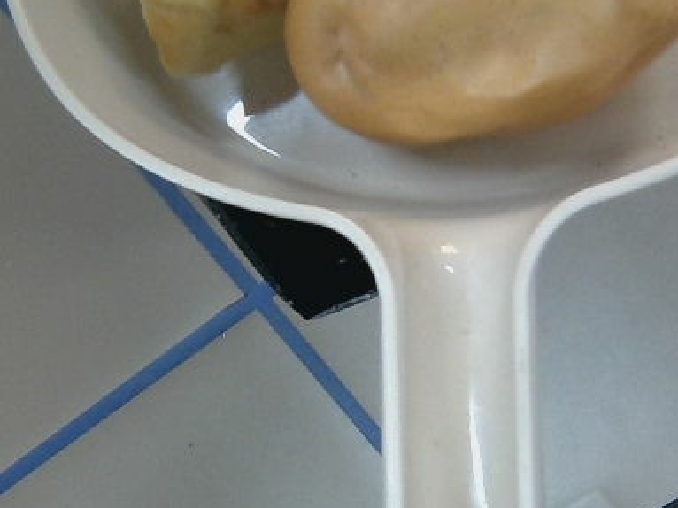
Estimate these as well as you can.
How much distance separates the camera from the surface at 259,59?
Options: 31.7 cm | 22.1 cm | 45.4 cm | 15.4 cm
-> 22.1 cm
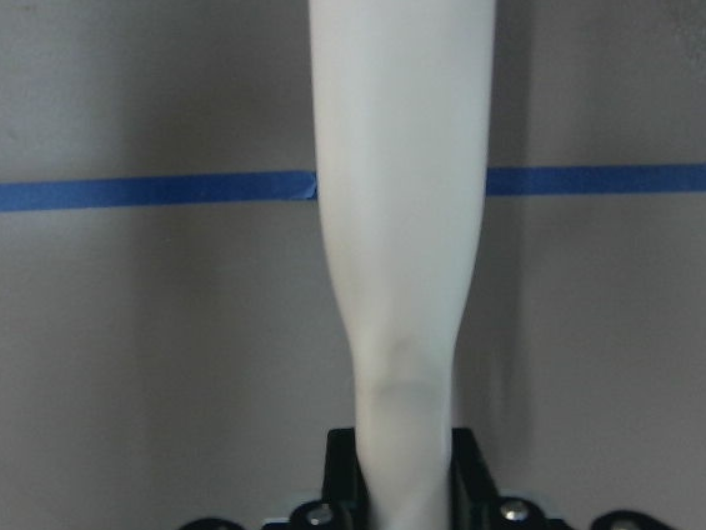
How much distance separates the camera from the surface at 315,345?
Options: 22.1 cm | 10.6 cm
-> 22.1 cm
